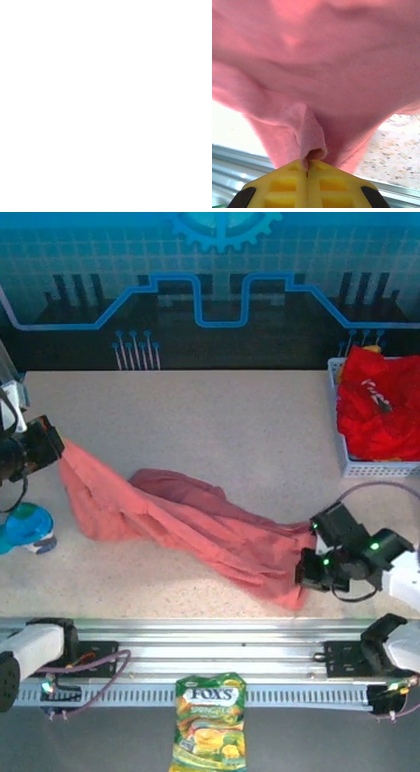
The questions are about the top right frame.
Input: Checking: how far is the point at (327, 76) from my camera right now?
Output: 5.5 inches
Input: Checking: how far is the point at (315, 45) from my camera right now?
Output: 5.3 inches
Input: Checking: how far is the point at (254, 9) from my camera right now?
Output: 5.5 inches
